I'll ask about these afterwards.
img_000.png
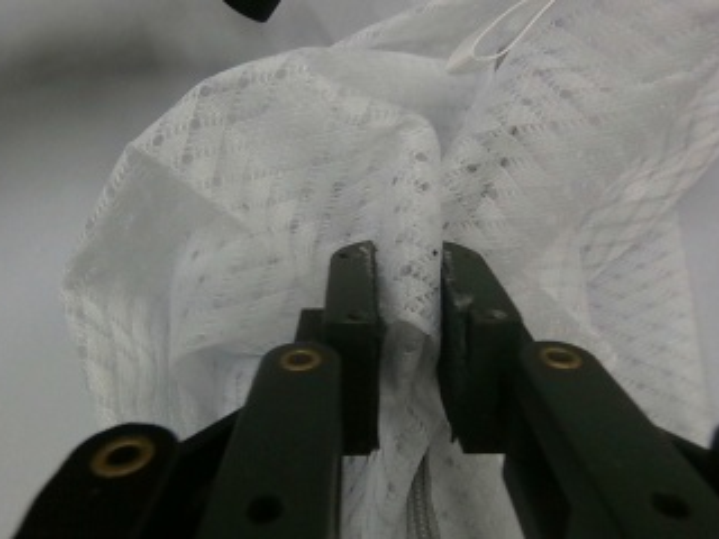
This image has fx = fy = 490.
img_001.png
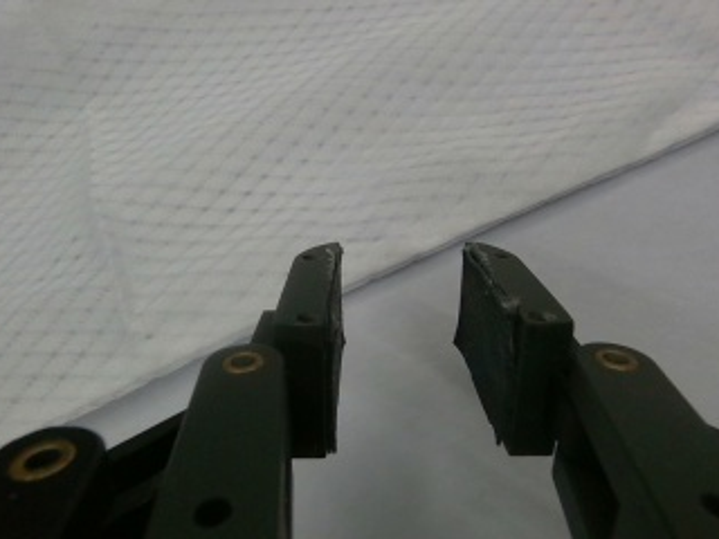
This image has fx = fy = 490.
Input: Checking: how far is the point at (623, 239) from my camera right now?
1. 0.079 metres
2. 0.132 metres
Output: 2
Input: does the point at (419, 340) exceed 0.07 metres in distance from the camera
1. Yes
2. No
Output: 1
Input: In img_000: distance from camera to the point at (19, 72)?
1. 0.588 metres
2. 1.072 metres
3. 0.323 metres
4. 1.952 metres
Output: 3
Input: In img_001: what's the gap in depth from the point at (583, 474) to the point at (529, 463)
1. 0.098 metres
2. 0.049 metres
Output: 2
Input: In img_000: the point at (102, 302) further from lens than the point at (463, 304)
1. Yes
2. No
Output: 1
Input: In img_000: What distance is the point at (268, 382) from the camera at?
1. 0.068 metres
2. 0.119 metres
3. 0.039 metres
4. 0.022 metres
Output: 1
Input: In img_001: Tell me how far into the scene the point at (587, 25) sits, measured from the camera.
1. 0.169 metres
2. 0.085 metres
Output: 1
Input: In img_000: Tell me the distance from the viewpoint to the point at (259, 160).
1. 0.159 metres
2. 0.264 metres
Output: 1
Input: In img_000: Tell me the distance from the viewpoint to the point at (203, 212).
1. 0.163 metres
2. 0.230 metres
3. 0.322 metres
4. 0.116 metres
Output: 1
